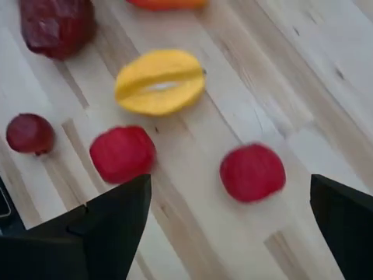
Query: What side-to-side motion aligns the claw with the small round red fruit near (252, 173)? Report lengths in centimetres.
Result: The TCP must translate sideways to align with the small round red fruit near (252, 173), by 3.2 cm to the right.
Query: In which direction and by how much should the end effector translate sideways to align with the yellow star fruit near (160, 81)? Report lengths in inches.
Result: Centering the tool tip on the yellow star fruit near (160, 81) calls for a sideways translation of 2.4 in to the left.
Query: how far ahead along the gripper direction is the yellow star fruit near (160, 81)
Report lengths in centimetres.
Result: The axial distance from the jaws to the yellow star fruit near (160, 81) is 17.8 cm.
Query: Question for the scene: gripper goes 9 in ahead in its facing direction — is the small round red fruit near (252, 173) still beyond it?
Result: No
